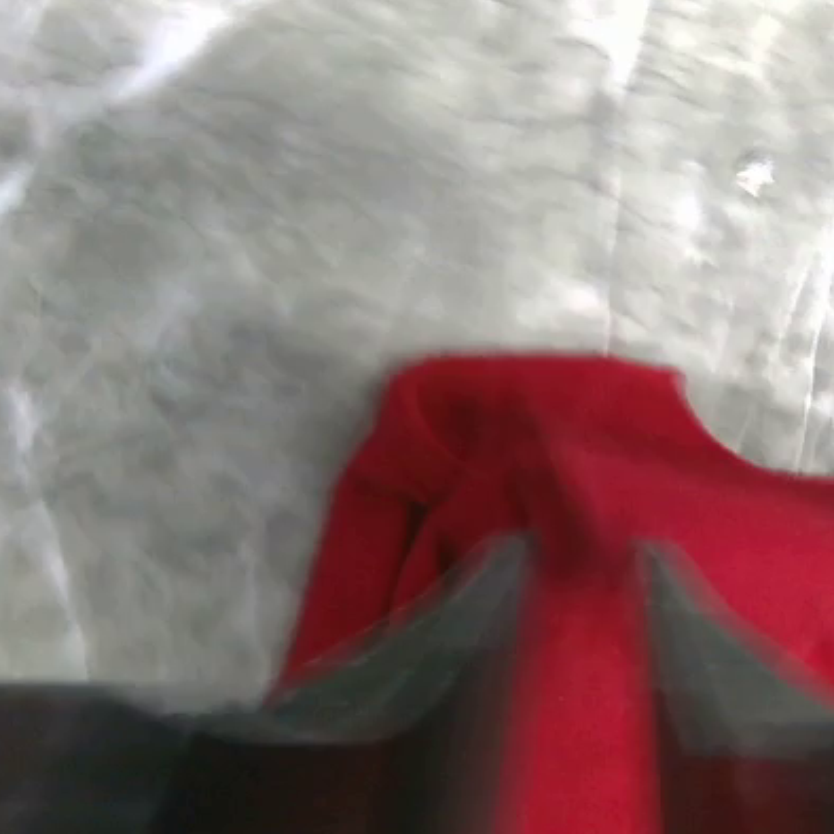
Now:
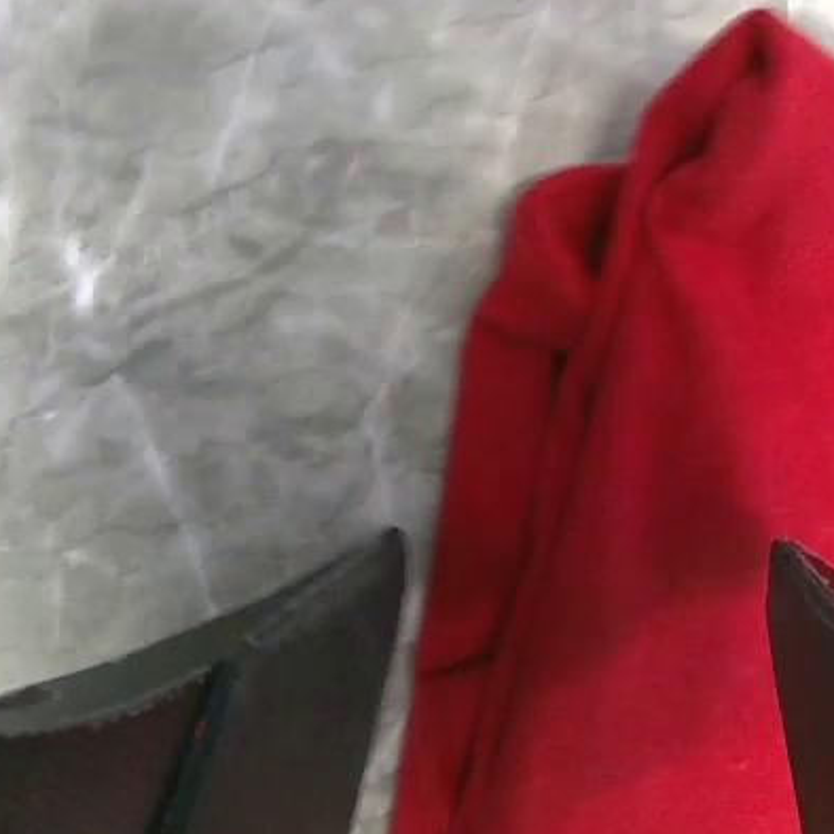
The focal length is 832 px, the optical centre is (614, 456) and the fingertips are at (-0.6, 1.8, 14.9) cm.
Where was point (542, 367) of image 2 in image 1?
[402, 513]
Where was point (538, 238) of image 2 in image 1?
[406, 414]
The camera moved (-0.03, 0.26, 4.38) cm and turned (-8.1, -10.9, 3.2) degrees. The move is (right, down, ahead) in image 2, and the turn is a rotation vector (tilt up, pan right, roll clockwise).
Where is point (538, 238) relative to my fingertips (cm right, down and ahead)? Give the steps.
Match in image 1: (406, 414)
Lens distortion: small
Corrected for the turn = (406, 414) rotated by (8.1, 10.9, -3.2) degrees = (561, 304)
Parallax in y = 304 - 238 = 66 px
Pixels from centre = 304 - 456 = -152 px
Depth = (focal length × move down - pixels from centre × move ahead) / parallax = (832 × 0.26 - (-152) × 4.38) / 66 = (216.32 - (-665.76)) / 66 = 882.08 / 66 = 13.4 cm
Right of the camera = (x - centre x) × depth / focal length = (538 - 614) × 13.4 / 832 = -1.2 cm
Down from the camera = (y - centre y) × depth / focal length = (238 - 456) × 13.4 / 832 = -3.5 cm
From the fingertips = (right, down, depth) - fingertips = (-1.2, -3.5, 13.4) - (-0.6, 1.8, 14.9) = (-0.6, -5.3, -1.5) cm
Would closing now pinch that exact spot? no
